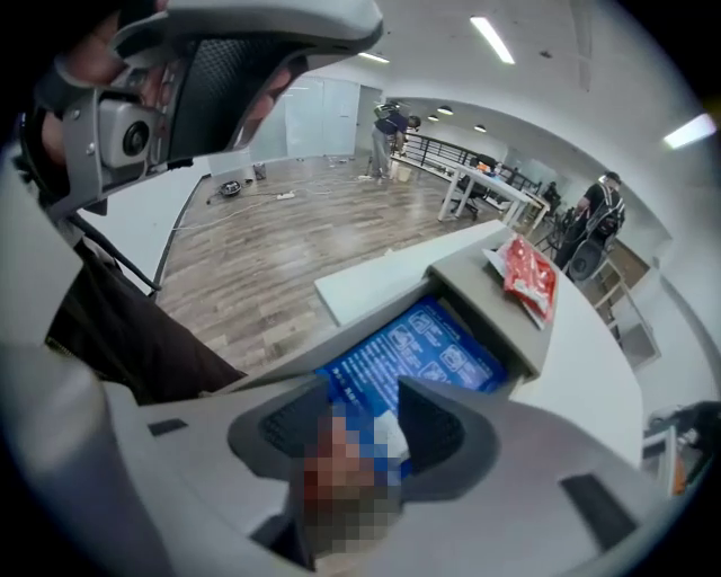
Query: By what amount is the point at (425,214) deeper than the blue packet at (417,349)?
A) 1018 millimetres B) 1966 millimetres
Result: B
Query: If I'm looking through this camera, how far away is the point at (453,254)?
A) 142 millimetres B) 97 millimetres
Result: A
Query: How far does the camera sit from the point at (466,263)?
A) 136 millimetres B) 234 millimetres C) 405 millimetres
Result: A
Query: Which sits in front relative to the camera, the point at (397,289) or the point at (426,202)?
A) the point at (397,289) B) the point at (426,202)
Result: A
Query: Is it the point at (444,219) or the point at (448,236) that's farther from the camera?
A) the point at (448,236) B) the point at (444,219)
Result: B
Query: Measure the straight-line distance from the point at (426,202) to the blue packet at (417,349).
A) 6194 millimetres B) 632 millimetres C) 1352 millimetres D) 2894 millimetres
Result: D
